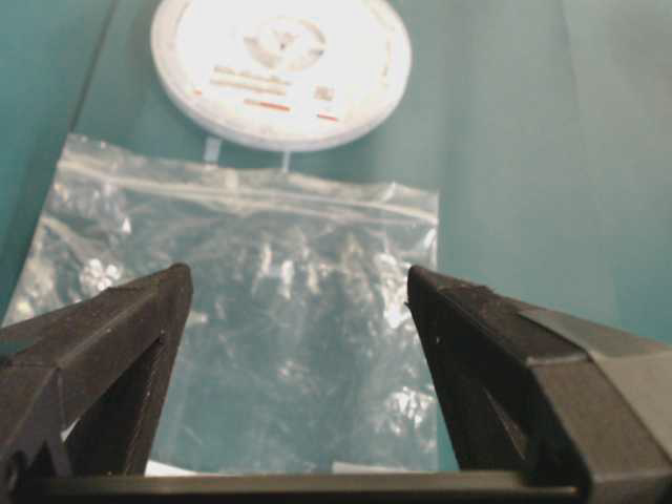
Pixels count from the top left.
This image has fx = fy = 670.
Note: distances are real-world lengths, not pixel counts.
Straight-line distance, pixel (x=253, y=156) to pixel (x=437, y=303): 30 cm.
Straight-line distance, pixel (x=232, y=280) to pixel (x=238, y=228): 3 cm.
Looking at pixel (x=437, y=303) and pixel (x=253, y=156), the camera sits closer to pixel (x=437, y=303).
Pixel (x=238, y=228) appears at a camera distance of 38 cm.
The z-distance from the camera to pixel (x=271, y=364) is 34 cm.
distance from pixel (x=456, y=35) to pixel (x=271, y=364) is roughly 29 cm
